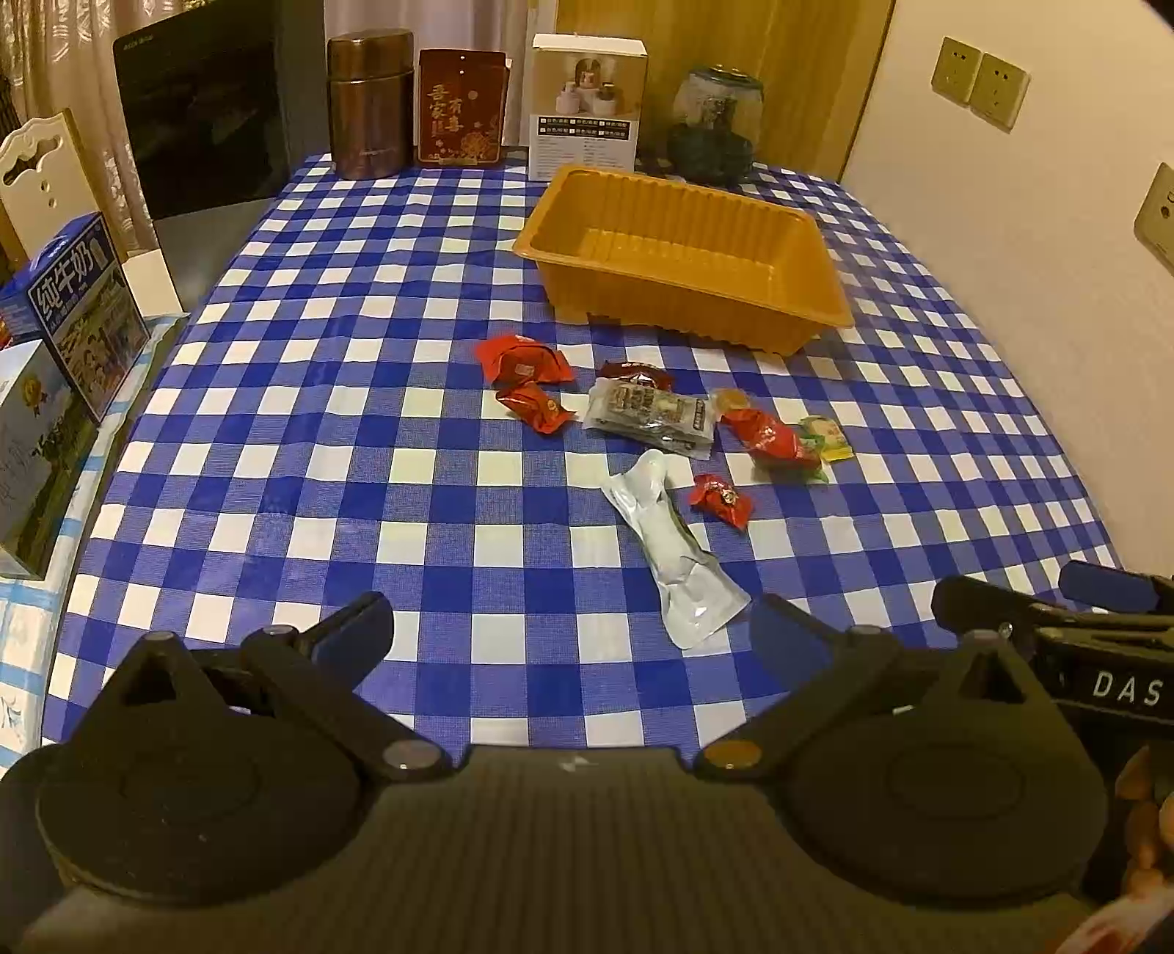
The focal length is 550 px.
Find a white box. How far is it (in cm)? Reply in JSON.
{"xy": [588, 107], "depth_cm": 55.8}
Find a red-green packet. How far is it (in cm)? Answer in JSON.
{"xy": [771, 439], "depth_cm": 33.5}
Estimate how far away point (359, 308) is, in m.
0.434
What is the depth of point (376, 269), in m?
0.475
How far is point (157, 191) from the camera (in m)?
0.692
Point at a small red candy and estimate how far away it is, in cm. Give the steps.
Pixel: (723, 500)
Edge pixels: (694, 487), (751, 513)
Apparent span = sqrt((751 - 694)^2 + (513 - 487)^2) = 63 px
Physical span: about 4.0 cm
Distance from the camera = focal length * physical span / apparent span = 550 * 4.0 / 63 = 34.9 cm
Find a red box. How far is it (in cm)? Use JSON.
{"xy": [461, 107], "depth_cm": 57.2}
